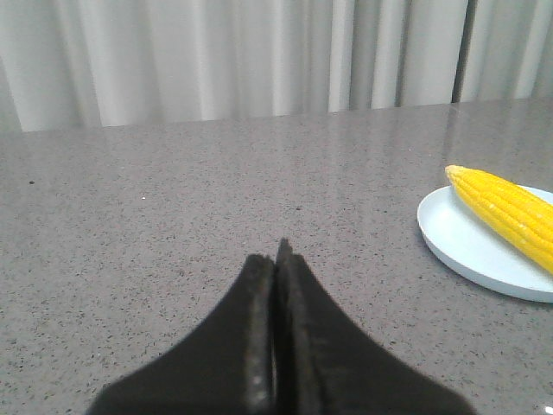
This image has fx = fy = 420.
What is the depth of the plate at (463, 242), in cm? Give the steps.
True size ≈ 14.2 cm
Edge pixels: (421, 201), (533, 300)
Apparent size = sqrt((533 - 421)^2 + (300 - 201)^2) = 149 px
Depth = focal length * true size / apparent size = 420 * 14.2 / 149 = 40.0 cm
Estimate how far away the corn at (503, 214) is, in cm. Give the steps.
True size ≈ 4.9 cm
Edge pixels: (493, 228), (524, 189)
Apparent size = sqrt((524 - 493)^2 + (228 - 189)^2) = 50 px
Depth = focal length * true size / apparent size = 420 * 4.9 / 50 = 41.2 cm
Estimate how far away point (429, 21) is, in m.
0.769
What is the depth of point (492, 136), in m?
0.666
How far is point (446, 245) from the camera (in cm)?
41.0
